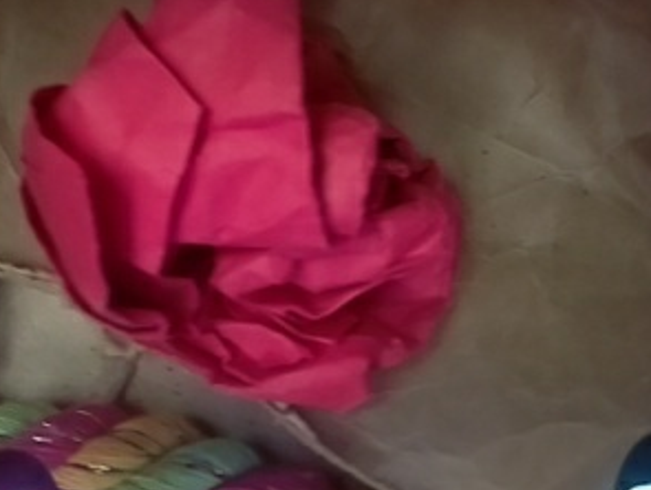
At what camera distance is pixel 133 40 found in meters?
0.076

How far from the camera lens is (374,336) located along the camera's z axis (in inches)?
3.94

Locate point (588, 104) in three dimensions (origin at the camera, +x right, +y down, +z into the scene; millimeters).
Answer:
(39, -21, 107)

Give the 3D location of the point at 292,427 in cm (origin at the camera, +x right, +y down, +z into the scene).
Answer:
(-0.5, 2.7, 10.9)

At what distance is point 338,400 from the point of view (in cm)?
10.0

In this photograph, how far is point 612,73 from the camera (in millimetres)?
103

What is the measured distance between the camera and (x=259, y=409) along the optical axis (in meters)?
0.112

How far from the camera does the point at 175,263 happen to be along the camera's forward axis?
0.082 meters

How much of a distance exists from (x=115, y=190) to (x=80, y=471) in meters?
0.050

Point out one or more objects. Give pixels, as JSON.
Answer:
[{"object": "red paper", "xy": [235, 177]}]

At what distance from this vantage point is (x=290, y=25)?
0.077 metres

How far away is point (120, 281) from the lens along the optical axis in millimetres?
81
